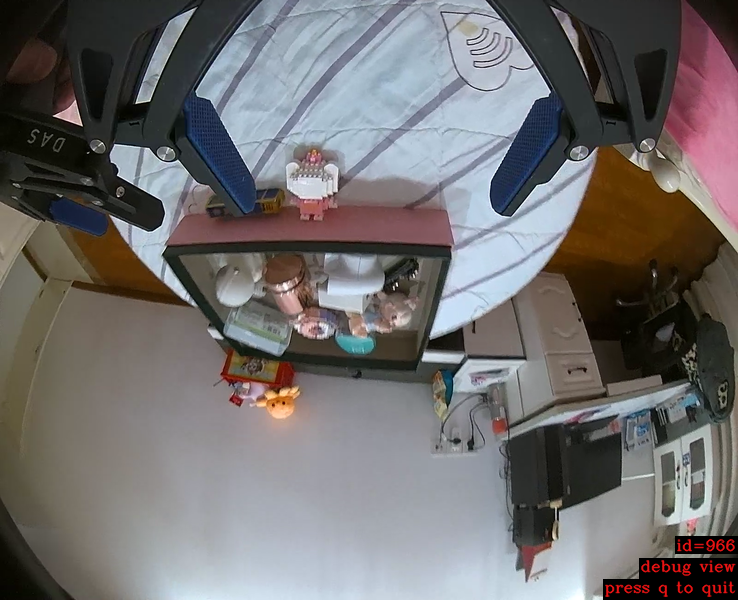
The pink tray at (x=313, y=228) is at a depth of 22.7cm.
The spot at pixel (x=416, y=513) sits 105.7cm from the camera.
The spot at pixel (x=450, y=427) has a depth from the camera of 131.0cm.
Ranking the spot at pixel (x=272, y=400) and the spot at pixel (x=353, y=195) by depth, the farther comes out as the spot at pixel (x=272, y=400).
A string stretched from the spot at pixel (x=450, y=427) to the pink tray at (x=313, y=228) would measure 137.5cm.
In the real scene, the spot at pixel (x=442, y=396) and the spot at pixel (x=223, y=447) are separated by 115.5cm, point to point.
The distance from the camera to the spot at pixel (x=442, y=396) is 124.9cm.
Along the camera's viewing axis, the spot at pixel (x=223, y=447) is 117.8cm out.
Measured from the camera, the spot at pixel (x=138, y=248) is 29.9cm away.
